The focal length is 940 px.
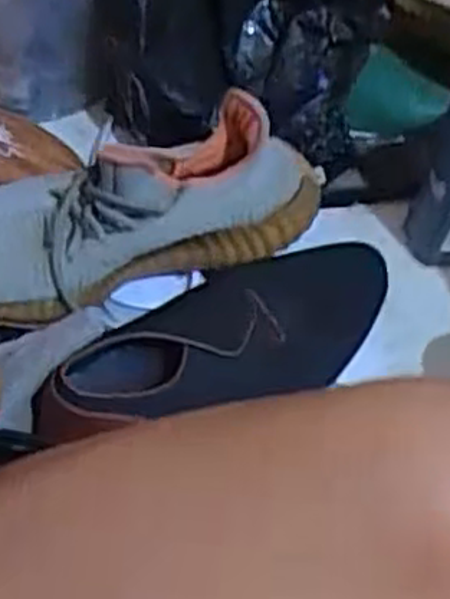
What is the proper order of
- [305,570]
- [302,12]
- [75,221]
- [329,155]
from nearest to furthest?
[305,570] → [75,221] → [302,12] → [329,155]

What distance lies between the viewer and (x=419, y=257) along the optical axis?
79.1 centimetres

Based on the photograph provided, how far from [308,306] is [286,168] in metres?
0.106

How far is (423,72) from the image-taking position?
0.800 meters

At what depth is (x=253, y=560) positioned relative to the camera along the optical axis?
0.960 feet

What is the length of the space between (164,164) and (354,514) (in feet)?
1.427

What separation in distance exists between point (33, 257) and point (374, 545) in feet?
1.421

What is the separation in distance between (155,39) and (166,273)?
7.27 inches

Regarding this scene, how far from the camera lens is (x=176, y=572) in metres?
0.304

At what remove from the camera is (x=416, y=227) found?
2.568 feet

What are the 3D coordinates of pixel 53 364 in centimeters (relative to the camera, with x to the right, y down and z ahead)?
(-11.0, 4.2, 59.3)

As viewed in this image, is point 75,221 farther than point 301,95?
No

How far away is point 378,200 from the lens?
2.663ft

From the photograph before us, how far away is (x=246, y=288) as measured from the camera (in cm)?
70.4

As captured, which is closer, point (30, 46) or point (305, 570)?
point (305, 570)

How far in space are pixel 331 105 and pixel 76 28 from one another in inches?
8.74

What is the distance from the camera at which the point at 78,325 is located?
1.984 feet

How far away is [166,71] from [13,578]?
1.634 feet

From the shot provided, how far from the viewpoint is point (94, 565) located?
12.62 inches

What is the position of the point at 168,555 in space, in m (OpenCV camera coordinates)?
(-0.019, 0.085, 0.308)

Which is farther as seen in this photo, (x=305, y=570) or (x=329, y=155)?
(x=329, y=155)

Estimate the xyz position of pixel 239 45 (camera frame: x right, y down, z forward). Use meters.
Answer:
(0.010, -0.202, 0.760)

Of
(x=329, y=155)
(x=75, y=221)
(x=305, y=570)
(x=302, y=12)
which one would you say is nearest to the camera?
(x=305, y=570)
